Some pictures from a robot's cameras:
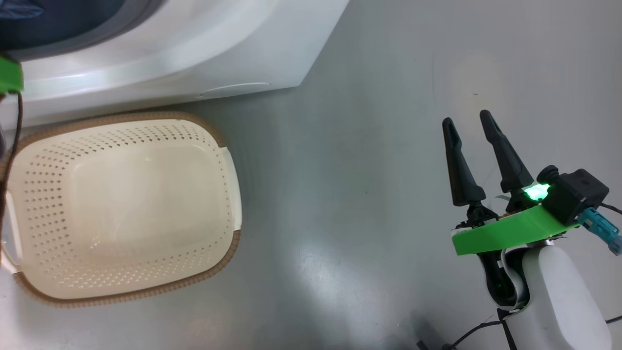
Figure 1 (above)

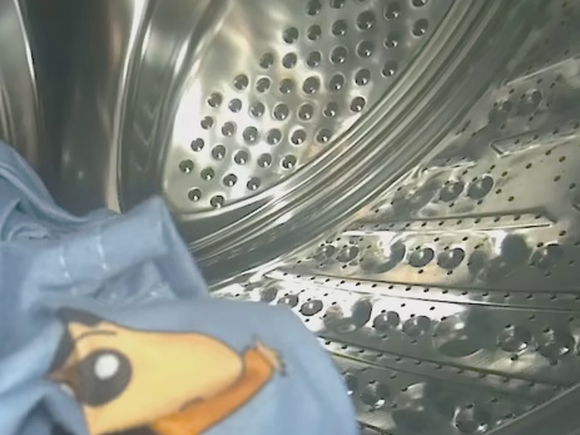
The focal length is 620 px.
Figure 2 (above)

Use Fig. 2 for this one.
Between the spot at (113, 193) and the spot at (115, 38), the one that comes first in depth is the spot at (115, 38).
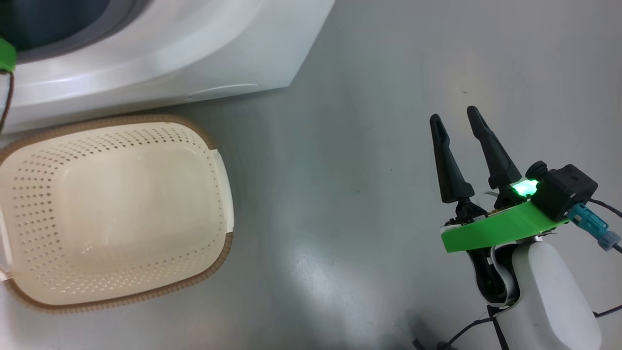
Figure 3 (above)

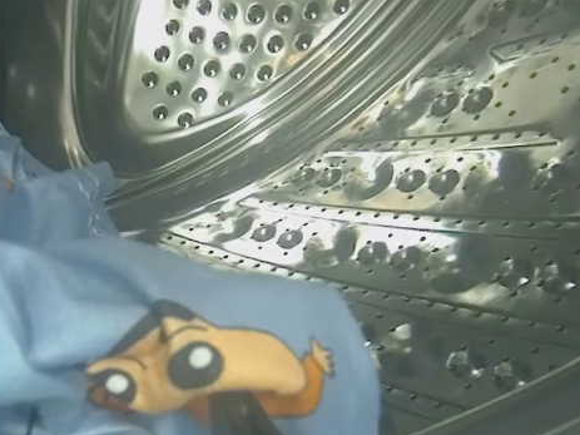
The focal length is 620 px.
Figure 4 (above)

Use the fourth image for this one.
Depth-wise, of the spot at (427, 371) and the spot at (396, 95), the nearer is the spot at (427, 371).
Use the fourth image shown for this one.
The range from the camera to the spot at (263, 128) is 39 cm.
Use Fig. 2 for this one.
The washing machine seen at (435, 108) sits 41 cm from the camera.
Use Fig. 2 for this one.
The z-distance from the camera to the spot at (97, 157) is 36 cm.
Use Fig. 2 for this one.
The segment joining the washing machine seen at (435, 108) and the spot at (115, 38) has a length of 20 cm.
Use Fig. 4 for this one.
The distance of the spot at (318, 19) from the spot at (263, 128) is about 7 cm.
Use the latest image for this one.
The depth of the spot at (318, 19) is 37 cm.
